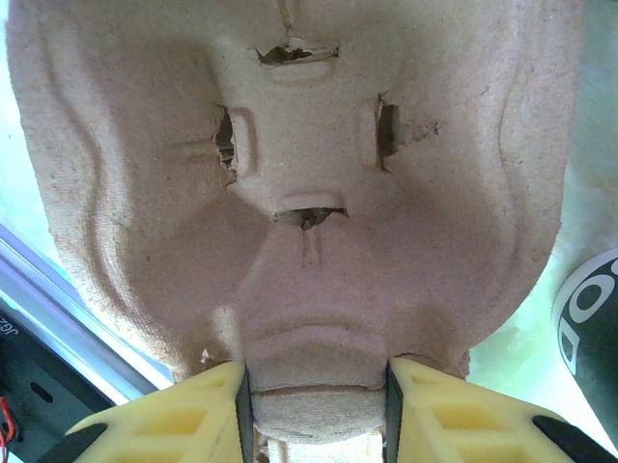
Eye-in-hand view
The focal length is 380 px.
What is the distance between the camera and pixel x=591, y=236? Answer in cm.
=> 14.8 centimetres
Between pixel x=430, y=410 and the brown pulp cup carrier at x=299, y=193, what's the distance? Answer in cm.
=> 7.0 centimetres
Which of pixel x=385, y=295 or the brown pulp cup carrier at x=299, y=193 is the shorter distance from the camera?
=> pixel x=385, y=295
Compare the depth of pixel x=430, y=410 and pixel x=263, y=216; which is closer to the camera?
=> pixel x=430, y=410
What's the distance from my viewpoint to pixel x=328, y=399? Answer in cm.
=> 8.4 centimetres
